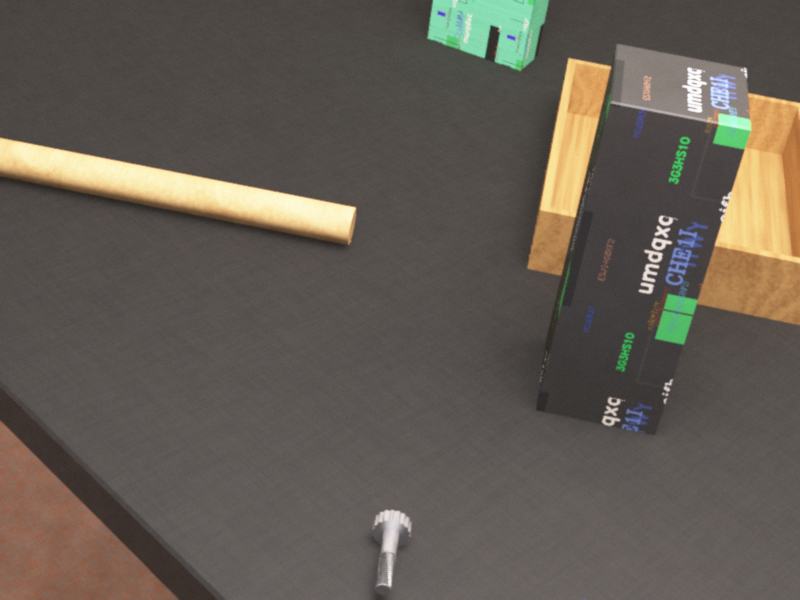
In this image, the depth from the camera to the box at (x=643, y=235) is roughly 71 centimetres.
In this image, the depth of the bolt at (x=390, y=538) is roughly 67 centimetres.
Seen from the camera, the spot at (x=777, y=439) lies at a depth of 79 centimetres.
